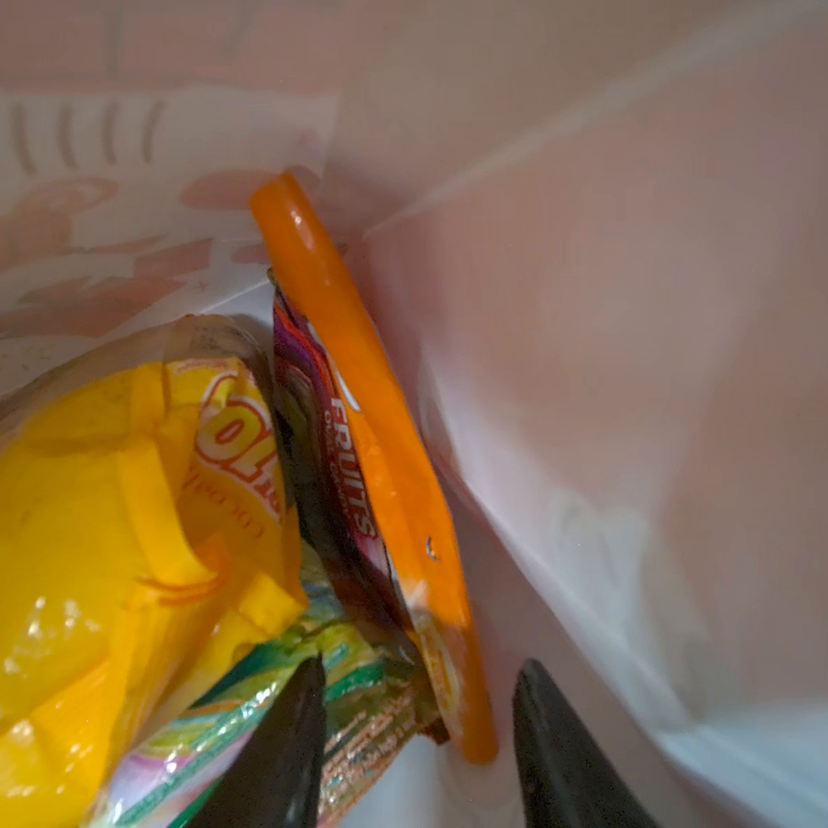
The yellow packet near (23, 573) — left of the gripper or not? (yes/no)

Yes

